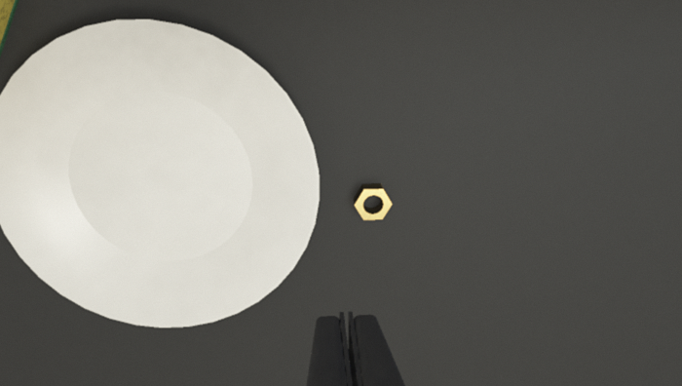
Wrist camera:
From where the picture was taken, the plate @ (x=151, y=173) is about 43.9 cm away.
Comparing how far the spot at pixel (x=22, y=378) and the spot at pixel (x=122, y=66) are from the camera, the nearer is the spot at pixel (x=122, y=66).
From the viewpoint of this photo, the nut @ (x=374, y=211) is 46.0 cm away.
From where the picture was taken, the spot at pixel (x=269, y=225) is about 45.5 cm away.
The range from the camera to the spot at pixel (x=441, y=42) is 42.3 cm.
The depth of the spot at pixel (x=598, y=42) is 43.2 cm.
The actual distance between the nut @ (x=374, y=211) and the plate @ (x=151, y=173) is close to 17.6 cm.
